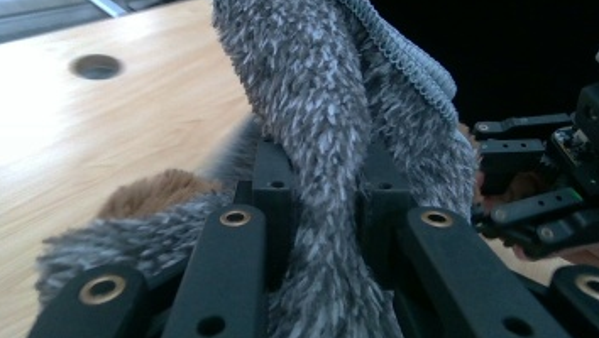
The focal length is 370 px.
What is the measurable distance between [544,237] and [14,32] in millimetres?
1775

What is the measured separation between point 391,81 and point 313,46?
3.0cm

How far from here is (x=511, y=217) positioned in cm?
20.8

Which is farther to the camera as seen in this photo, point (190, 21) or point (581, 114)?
point (190, 21)

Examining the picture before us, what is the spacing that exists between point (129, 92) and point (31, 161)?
0.395ft

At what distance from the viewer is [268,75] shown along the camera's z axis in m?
0.100

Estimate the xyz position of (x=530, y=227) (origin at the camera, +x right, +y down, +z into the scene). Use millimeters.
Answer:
(129, 33, 206)

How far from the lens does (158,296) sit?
0.226 feet

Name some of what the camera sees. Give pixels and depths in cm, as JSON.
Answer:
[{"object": "cloth", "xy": [332, 136], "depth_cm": 9.2}]

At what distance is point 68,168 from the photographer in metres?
0.296

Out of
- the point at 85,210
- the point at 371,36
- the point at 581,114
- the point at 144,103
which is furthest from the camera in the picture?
the point at 144,103

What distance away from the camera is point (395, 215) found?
0.274 ft

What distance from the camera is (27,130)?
0.313 m

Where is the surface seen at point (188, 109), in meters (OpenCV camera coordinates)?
(-0.115, -0.063, 0.380)

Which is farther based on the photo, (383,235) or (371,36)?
(371,36)

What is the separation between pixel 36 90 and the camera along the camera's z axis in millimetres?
348

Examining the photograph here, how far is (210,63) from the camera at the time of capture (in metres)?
0.449
